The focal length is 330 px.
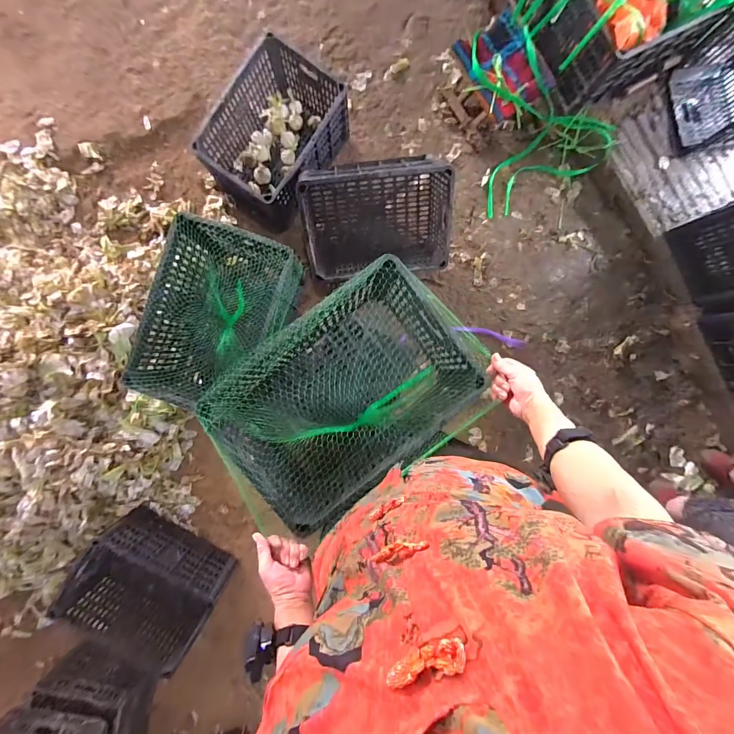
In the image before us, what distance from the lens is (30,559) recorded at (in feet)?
3.822

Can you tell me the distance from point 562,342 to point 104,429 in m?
1.653

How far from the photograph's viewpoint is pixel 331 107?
3.288ft

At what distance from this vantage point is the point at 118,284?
1146mm

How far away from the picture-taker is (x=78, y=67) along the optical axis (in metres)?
1.270

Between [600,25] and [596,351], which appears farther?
[596,351]

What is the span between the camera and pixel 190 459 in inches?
46.71

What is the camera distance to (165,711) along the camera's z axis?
134.6 cm

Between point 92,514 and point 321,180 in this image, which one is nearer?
point 321,180

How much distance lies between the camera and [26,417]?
3.446 ft

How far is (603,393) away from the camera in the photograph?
3.881ft

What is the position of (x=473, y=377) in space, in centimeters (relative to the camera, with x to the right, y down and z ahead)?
(18.8, 1.9, 57.7)

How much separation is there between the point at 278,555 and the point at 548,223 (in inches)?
52.15

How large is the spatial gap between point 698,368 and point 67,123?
8.119 ft

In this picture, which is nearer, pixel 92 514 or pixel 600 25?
pixel 600 25

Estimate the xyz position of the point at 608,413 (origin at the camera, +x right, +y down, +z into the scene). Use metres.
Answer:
(0.861, 0.165, 1.166)

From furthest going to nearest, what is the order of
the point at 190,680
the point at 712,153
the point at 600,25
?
1. the point at 190,680
2. the point at 712,153
3. the point at 600,25

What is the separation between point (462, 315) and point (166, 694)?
1966 millimetres

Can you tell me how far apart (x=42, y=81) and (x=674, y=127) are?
2278mm

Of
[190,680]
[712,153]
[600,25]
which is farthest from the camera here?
[190,680]

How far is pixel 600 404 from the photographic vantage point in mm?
1187

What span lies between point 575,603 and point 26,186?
6.090 feet

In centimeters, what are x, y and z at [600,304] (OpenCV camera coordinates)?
(83.3, -22.5, 116.9)
